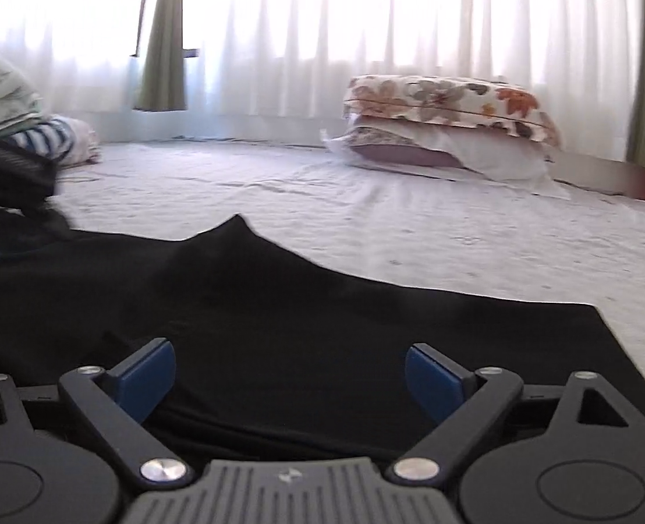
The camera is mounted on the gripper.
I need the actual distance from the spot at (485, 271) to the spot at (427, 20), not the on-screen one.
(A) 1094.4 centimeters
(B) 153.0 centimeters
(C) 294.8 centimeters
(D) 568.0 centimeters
(B)
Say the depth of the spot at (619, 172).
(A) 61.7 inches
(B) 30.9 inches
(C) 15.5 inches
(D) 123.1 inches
(A)
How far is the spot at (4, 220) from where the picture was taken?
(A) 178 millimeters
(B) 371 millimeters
(B)
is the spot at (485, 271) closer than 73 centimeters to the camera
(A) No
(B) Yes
(B)
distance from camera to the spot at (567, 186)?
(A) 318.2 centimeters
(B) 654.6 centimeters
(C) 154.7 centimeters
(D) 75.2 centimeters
(C)
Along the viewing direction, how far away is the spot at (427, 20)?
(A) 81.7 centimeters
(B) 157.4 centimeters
(B)
